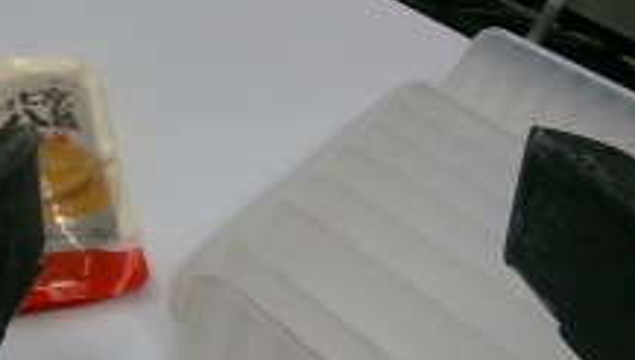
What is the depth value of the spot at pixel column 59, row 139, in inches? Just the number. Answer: 11.5
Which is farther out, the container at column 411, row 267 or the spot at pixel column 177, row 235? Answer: spot at pixel column 177, row 235
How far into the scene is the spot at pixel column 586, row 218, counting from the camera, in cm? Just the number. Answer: 8.5
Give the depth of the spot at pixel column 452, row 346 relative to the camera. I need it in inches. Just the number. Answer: 9.0
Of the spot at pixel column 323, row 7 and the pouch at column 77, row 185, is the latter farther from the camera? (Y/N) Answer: N.
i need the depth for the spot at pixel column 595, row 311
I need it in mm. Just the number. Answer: 86
